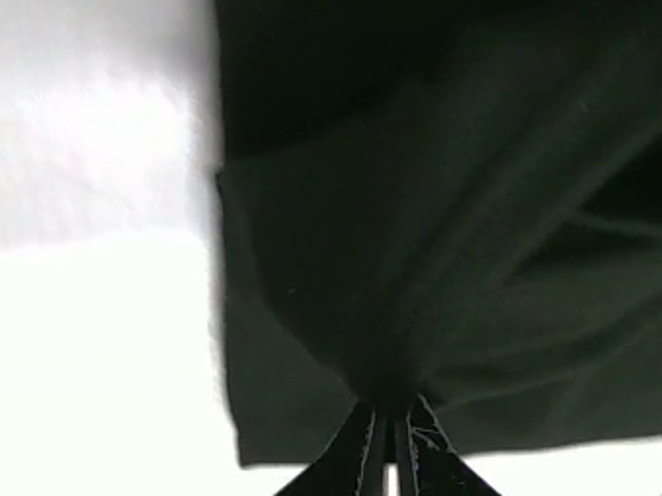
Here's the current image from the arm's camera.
The spot at (57, 399) sits 8.2 inches from the camera.
Relative to the camera, the spot at (155, 370) sits at a depth of 8.2 inches.
The nearer to the camera, of the spot at (553, 329) and the spot at (51, 8), is the spot at (51, 8).
The distance of the spot at (10, 4) from the spot at (53, 118) is about 0.9 inches.
The distance between the lens and the spot at (370, 219) is 6.3 inches.
Along the camera's viewing axis, the spot at (53, 118) is 6.3 inches out.
